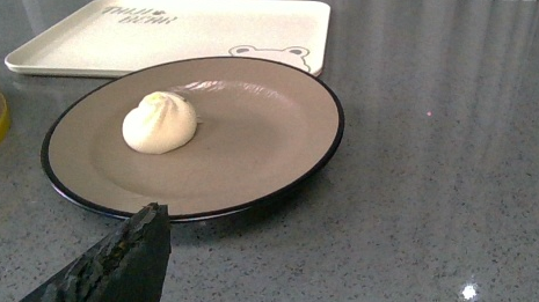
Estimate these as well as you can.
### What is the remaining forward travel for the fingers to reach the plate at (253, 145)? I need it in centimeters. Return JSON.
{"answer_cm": 23.6}

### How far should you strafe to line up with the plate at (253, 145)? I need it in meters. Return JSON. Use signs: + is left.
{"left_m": 0.055}

